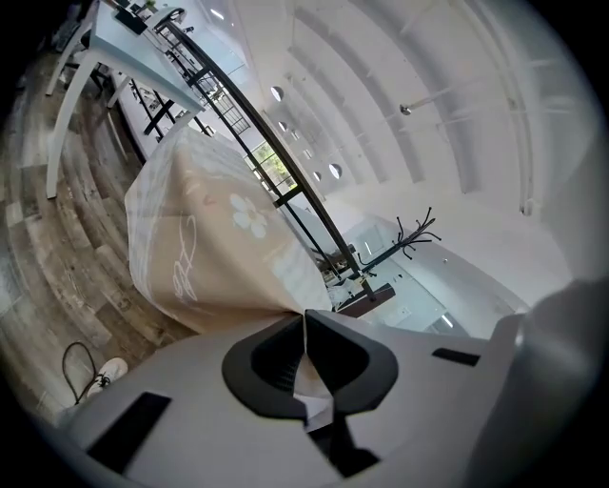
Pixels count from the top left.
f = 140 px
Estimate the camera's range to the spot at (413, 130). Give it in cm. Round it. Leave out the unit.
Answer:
202
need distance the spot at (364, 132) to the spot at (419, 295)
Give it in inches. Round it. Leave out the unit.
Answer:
163
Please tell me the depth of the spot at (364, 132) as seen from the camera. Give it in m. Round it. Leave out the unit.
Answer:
2.83
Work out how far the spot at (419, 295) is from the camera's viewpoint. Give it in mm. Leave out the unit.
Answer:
2827
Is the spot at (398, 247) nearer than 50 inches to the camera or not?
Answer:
yes
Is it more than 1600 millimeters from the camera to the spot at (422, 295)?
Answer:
yes
